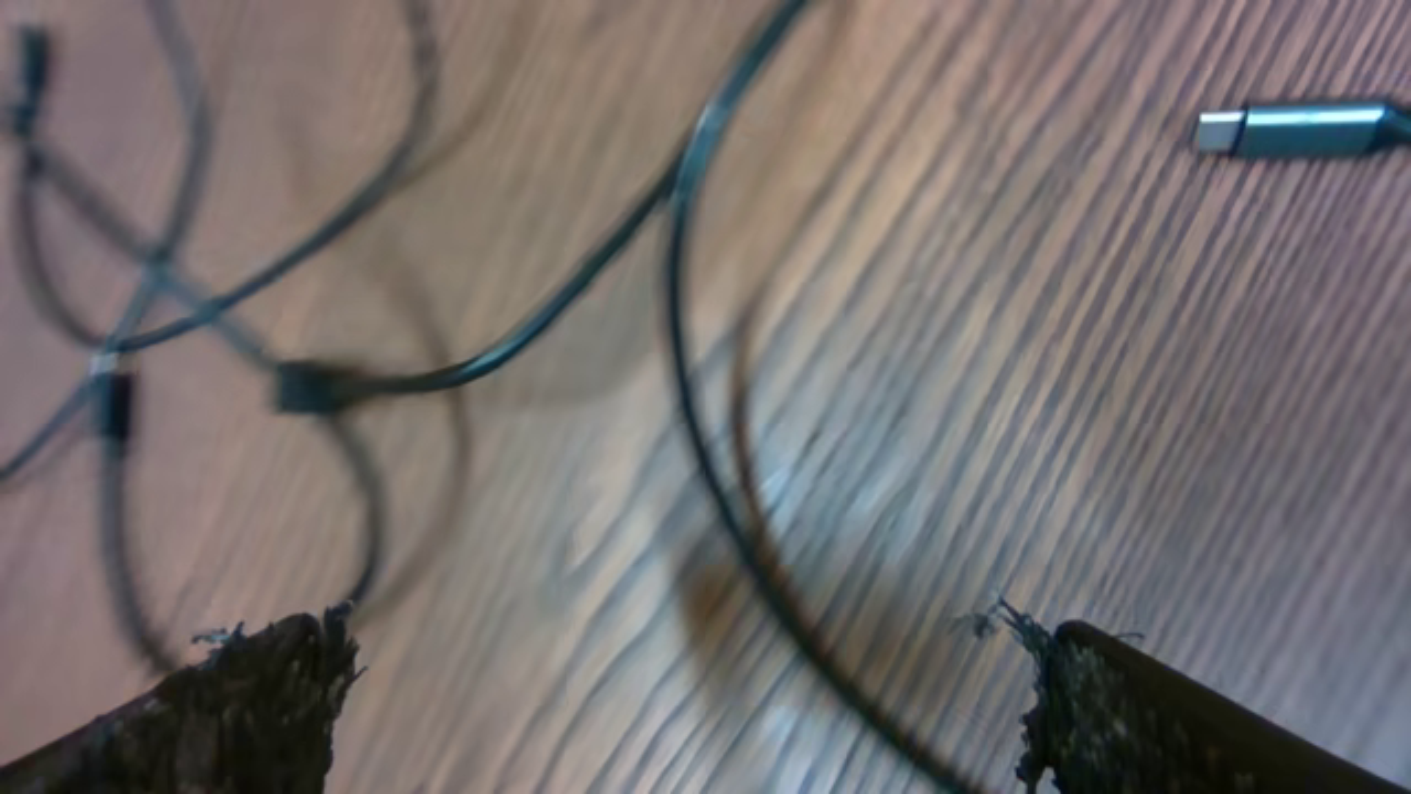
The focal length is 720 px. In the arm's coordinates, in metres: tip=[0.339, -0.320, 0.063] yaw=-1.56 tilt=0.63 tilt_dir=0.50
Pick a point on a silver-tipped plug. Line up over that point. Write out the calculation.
Silver-tipped plug: pixel (1301, 129)
Spot straight below the gripper: (802, 584)
Gap right in the image ≈ 0.099 m
Gap up in the image ≈ 0.092 m
Image right, in the arm's axes = (cos(yaw), sin(yaw)) = (cos(-1.56), sin(-1.56)) = (0.011, -1.000)
Image up, in the arm's axes = (-sin(yaw), cos(yaw)) = (1.000, 0.011)
Move = gap right * image right + gap up * image up = 0.099 * (0.011, -1.000) + 0.092 * (1.000, 0.011) = (0.093, -0.098) m
Target = tip + move = (0.339, -0.320) + (0.093, -0.098) = (0.432, -0.418) m
Distance to move = sqrt(0.093^2 + (-0.098)^2) = 0.135 m
Lined up before moving (within 0.02 m)? 0.135 >= 0.02, so no
